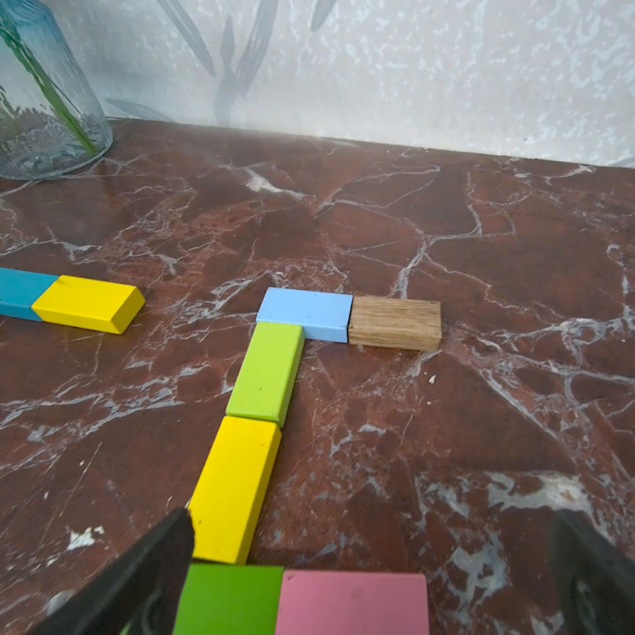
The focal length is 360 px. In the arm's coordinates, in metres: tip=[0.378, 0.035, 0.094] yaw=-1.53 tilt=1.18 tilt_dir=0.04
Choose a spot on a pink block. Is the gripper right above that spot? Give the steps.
Pink block: at (329, 602)
Spot straight below the gripper: (372, 572)
Gap right in the picture ≈ -0.017 m
Gap up in the picture ≈ -0.010 m
Picture right, in the arm's axes = (cos(yaw), sin(yaw)) = (cos(-1.53), sin(-1.53)) = (0.041, -0.999)
Picture up, in the arm's axes = (-sin(yaw), cos(yaw)) = (0.999, 0.041)
Move = gap right × picture right + gap up × picture up = -0.017 × (0.041, -0.999) + (-0.010) × (0.999, 0.041) = (-0.011, 0.017) m
New position = tip + move = (0.378, 0.035) + (-0.011, 0.017) = (0.367, 0.052) m
Length of the move = √((-0.011)² + 0.017²) = 0.02025 m
Lined up (within 0.02 m)? 0.02025 ≥ 0.02, so no
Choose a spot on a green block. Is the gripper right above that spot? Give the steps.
Green block: at (262, 393)
Spot straight below the gripper: (372, 572)
Gap right in the picture ≈ -0.062 m
Gap up in the picture ≈ 0.078 m
Picture right, in the arm's axes = (cos(yaw), sin(yaw)) = (cos(-1.53), sin(-1.53)) = (0.041, -0.999)
Picture up, in the arm's axes = (-sin(yaw), cos(yaw)) = (0.999, 0.041)
Move = gap right × picture right + gap up × picture up = -0.062 × (0.041, -0.999) + 0.078 × (0.999, 0.041) = (0.075, 0.065) m
New position = tip + move = (0.378, 0.035) + (0.075, 0.065) = (0.453, 0.100) m
Length of the move = √(0.075² + 0.065²) = 0.099 m
Lined up (within 0.02 m)? 0.099 ≥ 0.02, so no
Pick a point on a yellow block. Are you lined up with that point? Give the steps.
Yellow block: at (227, 499)
Spot straight below the gripper: (372, 572)
Gap right in the picture ≈ -0.068 m
Gap up in the picture ≈ 0.026 m
Picture right, in the arm's axes = (cos(yaw), sin(yaw)) = (cos(-1.53), sin(-1.53)) = (0.041, -0.999)
Picture up, in the arm's axes = (-sin(yaw), cos(yaw)) = (0.999, 0.041)
Move = gap right × picture right + gap up × picture up = -0.068 × (0.041, -0.999) + 0.026 × (0.999, 0.041) = (0.023, 0.069) m
New position = tip + move = (0.378, 0.035) + (0.023, 0.069) = (0.401, 0.104) m
Length of the move = √(0.023² + 0.069²) = 0.073 m
Lined up (within 0.02 m)? 0.073 ≥ 0.02, so no
